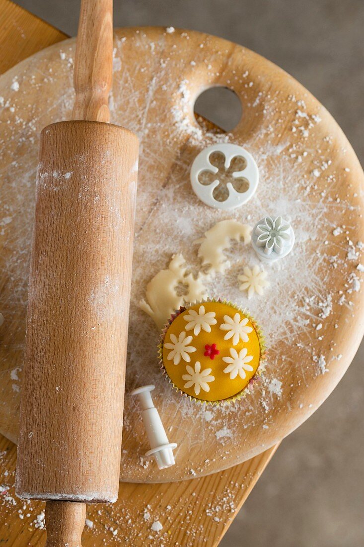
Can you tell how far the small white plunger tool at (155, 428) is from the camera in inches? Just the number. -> 20.8
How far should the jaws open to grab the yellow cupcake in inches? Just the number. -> 2.7
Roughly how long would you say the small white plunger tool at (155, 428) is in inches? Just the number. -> 2.2
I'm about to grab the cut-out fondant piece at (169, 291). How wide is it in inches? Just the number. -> 1.1
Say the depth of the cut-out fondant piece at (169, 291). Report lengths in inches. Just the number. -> 21.7
